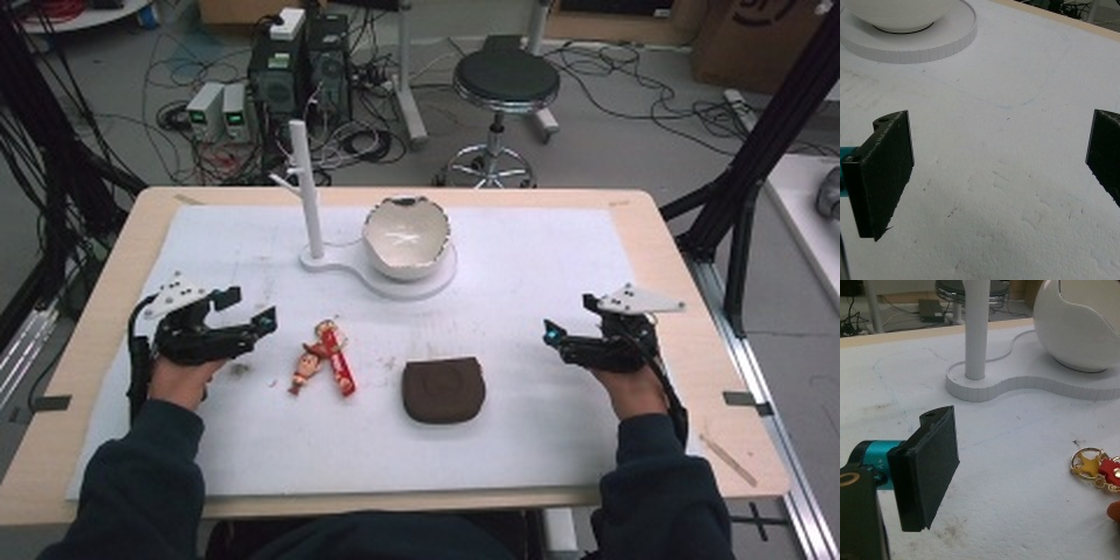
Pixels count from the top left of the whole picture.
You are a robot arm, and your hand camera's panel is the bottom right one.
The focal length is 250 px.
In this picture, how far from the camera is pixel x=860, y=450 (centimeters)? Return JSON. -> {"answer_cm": 8.2}
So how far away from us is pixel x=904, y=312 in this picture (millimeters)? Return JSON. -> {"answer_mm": 2181}
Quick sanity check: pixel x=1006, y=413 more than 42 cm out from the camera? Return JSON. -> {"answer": false}
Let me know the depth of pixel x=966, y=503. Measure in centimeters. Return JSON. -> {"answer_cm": 16.9}
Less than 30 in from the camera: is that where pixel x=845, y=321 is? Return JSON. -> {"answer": false}
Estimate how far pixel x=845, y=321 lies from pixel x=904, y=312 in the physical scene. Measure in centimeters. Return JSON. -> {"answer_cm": 52.7}
